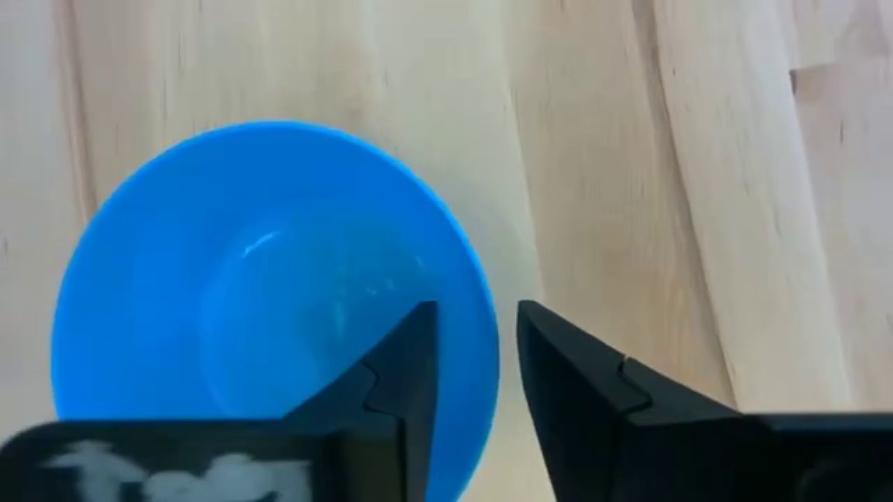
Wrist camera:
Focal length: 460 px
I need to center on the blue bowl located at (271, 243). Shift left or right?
Left.
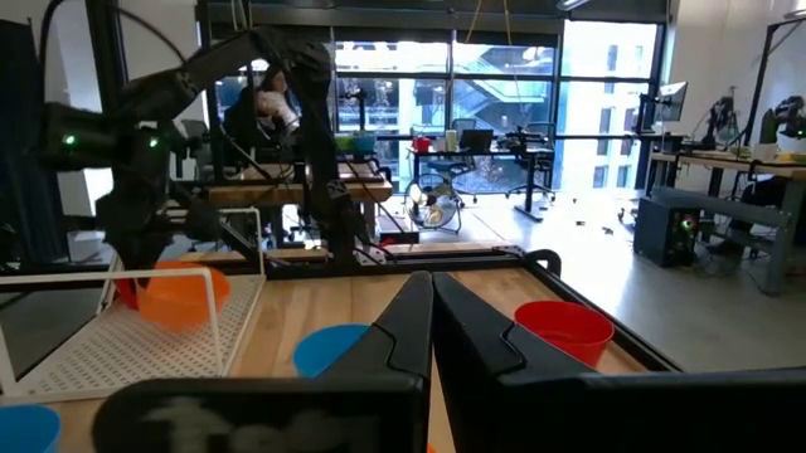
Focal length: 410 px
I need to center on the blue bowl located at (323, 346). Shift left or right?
Left.
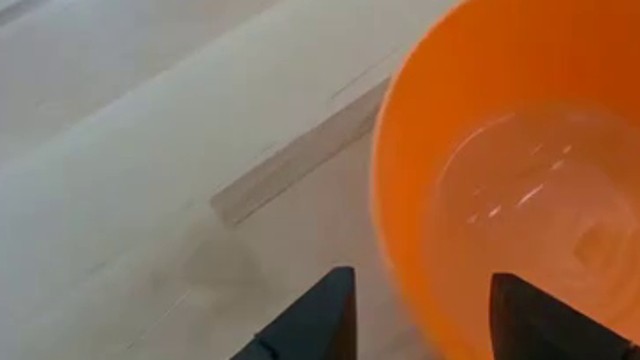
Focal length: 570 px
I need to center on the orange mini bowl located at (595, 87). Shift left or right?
Right.
